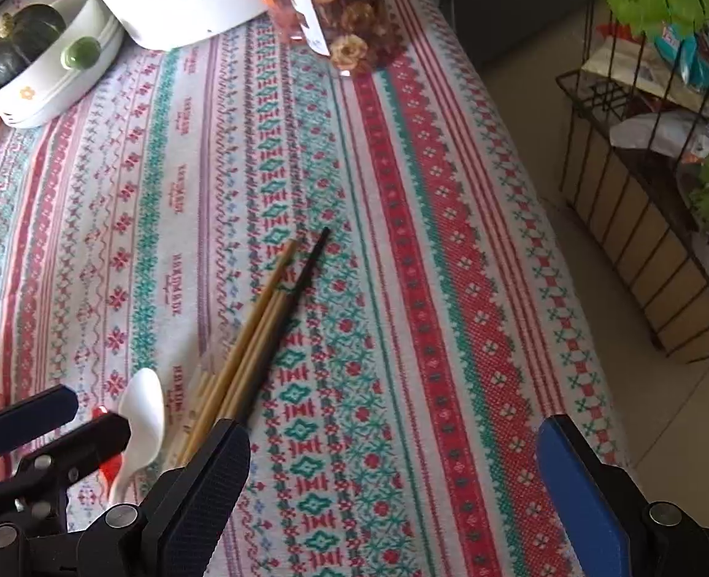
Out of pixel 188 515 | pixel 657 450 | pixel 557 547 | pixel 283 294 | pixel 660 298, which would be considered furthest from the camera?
pixel 657 450

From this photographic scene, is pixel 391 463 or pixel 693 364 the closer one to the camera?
pixel 391 463

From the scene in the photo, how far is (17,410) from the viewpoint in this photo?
0.501ft

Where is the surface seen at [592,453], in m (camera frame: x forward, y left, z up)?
(0.088, -0.054, -0.038)

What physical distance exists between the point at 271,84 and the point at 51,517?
0.300 meters

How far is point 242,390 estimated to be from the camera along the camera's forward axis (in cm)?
21.7

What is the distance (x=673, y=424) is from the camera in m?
0.413

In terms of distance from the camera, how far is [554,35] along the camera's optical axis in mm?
646

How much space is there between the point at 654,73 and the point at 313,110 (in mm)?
260

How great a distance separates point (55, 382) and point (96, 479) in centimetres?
7.7

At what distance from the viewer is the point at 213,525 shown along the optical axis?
0.282 feet

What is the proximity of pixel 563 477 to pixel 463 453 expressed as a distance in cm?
9.2

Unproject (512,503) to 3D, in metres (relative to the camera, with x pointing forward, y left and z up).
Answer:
(0.165, -0.065, -0.091)

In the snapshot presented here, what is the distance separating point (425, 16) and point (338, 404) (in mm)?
288

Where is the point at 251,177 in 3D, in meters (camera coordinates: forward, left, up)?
(0.274, 0.066, 0.070)

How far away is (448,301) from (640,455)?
1.287 ft

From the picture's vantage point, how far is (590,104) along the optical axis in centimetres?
35.4

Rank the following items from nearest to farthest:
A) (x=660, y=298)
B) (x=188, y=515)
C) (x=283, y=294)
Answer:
(x=188, y=515) < (x=283, y=294) < (x=660, y=298)

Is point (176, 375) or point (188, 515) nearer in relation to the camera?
point (188, 515)

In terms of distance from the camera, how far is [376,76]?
0.286m

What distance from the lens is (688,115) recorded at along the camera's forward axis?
24.8cm

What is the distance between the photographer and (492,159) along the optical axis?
0.238 meters

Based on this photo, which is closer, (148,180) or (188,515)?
(188,515)
